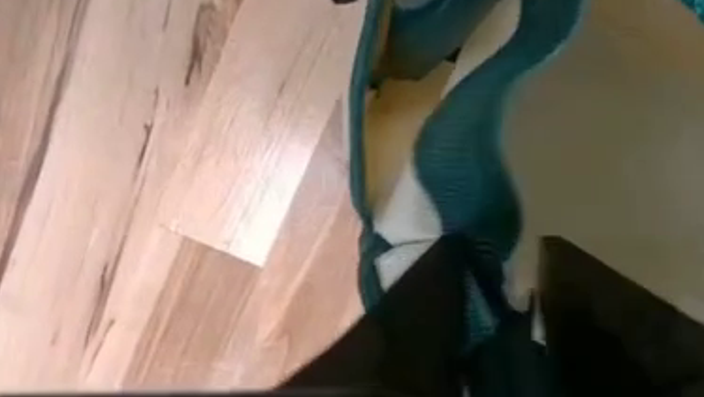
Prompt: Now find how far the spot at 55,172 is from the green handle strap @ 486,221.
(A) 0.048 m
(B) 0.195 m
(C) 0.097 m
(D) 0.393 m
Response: (B) 0.195 m

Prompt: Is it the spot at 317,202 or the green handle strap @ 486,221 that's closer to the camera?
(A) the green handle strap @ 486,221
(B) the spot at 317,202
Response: (A) the green handle strap @ 486,221

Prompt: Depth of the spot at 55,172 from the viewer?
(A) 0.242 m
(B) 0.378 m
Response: (A) 0.242 m

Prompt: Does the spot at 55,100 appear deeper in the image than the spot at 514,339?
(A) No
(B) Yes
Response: (B) Yes

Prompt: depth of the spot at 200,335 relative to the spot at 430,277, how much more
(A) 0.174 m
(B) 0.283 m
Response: (A) 0.174 m

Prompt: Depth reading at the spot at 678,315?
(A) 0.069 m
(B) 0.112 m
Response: (A) 0.069 m

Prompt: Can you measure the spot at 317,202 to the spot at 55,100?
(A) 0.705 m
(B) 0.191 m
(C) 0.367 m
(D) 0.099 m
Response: (D) 0.099 m

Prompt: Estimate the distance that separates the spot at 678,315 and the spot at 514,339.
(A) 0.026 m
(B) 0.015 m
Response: (A) 0.026 m

